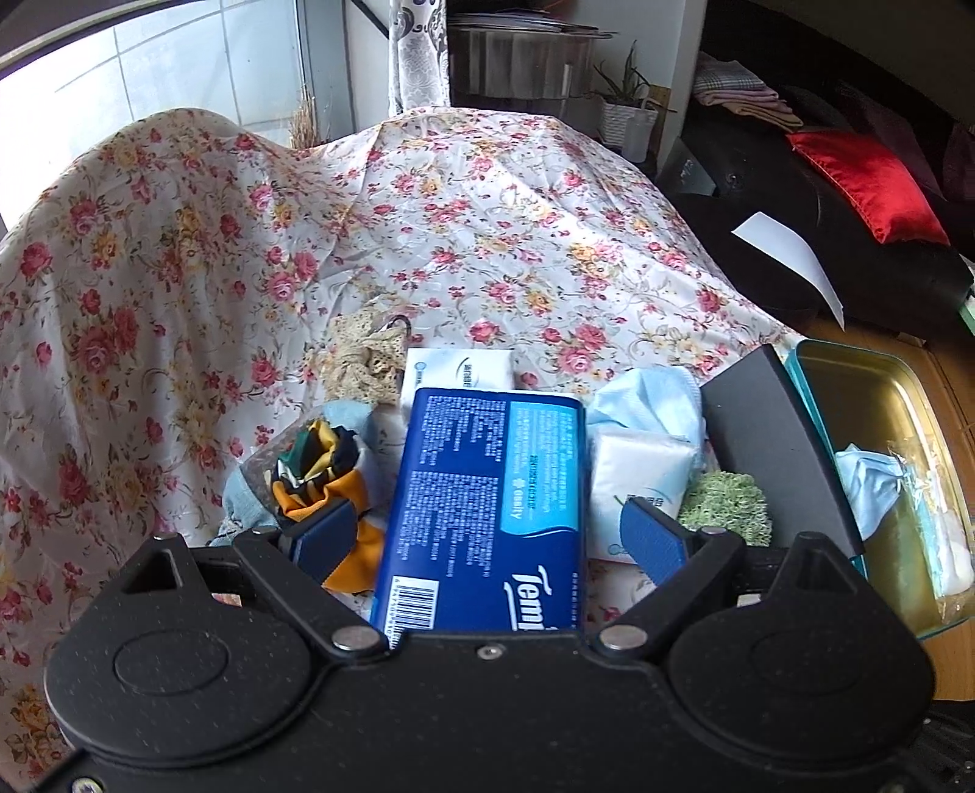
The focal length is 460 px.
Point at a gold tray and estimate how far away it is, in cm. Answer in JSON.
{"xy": [871, 403], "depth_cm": 35.0}
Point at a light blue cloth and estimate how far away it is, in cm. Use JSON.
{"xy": [655, 398], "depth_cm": 26.6}
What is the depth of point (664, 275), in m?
0.394
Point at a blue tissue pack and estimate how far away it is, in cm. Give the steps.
Pixel: (485, 543)
Endpoints: (390, 516), (582, 520)
Apparent size = √((582 − 390)² + (520 − 516)²) = 192 px
Actual size ≈ 8.9 cm
Depth = focal length × actual size / apparent size = 460 × 8.9 / 192 = 21.3 cm
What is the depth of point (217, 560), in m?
0.081
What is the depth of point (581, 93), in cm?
74.9
